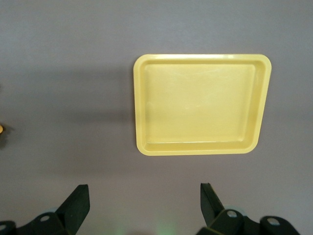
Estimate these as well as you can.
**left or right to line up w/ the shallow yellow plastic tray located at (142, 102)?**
left

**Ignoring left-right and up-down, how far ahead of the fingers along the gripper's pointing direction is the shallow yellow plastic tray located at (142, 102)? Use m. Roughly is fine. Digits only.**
0.32

